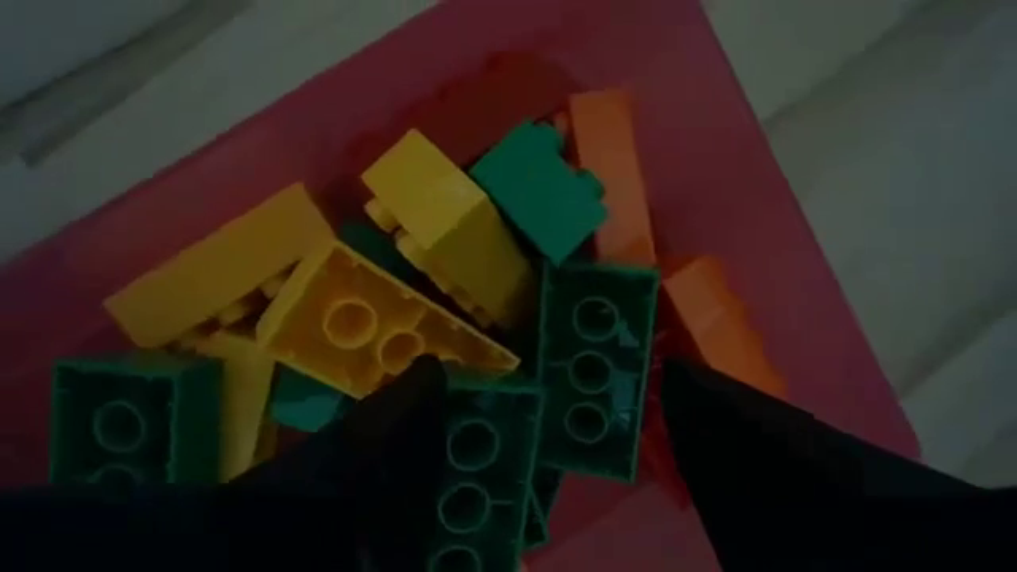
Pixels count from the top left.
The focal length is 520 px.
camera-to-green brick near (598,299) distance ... 13.9 cm
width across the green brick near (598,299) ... 2.9 cm
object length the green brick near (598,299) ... 5.6 cm
